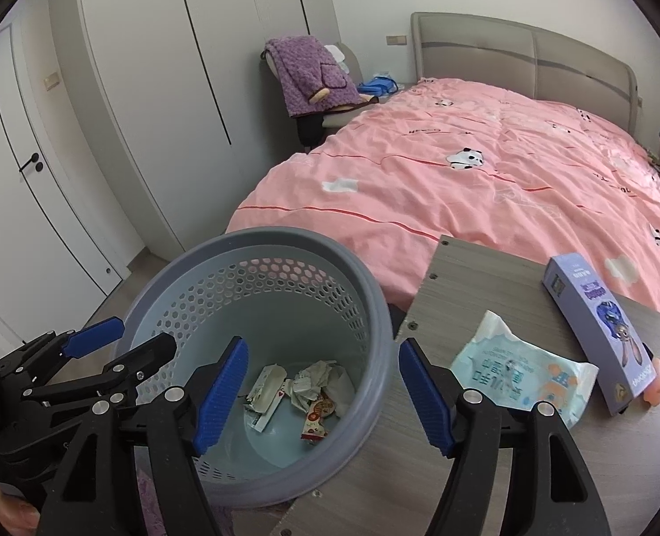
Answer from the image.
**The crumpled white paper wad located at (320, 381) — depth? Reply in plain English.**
371 mm, roughly.

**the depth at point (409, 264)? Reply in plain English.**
Looks like 376 mm.

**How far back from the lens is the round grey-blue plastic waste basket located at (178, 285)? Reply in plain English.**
Estimated at 278 mm.

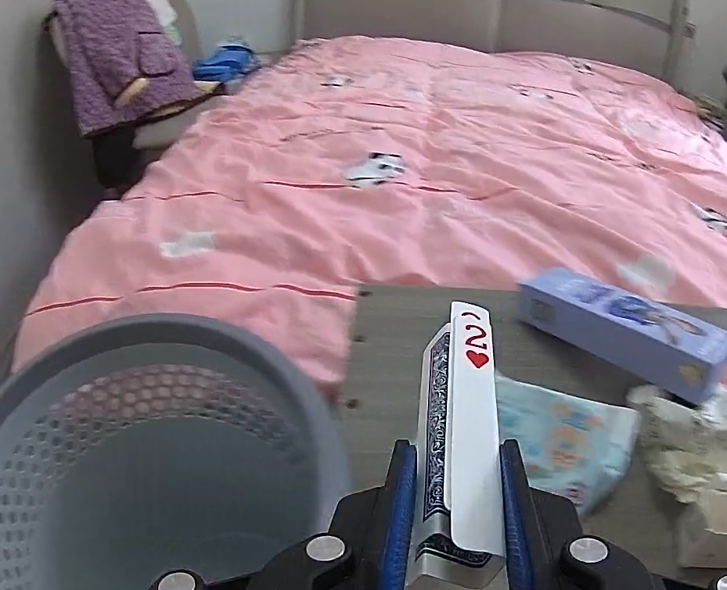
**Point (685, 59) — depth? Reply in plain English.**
1857 mm, roughly.

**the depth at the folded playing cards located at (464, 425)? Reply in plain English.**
Looks like 113 mm.

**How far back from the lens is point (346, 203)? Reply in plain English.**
Estimated at 641 mm.

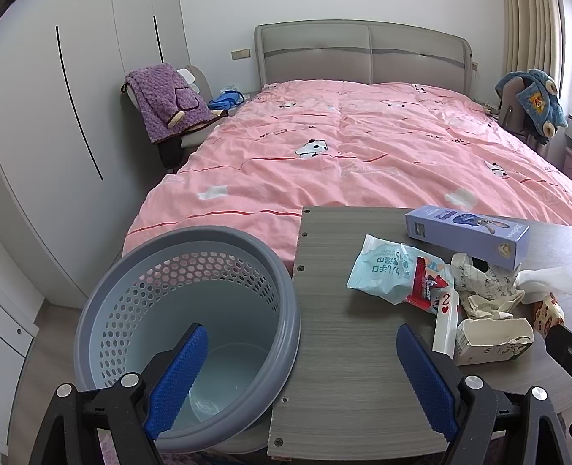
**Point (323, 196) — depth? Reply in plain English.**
537 mm, roughly.

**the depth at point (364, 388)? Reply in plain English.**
Looks like 178 mm.

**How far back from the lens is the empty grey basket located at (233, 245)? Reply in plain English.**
Estimated at 311 mm.

